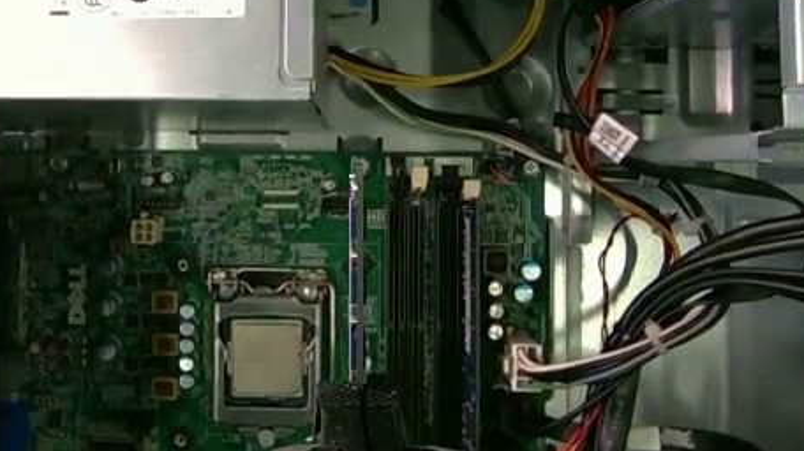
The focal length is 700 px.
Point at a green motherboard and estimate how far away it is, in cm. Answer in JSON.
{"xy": [193, 288], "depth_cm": 30.0}
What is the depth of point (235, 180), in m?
0.303
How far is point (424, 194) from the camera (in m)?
0.291
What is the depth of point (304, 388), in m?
0.292
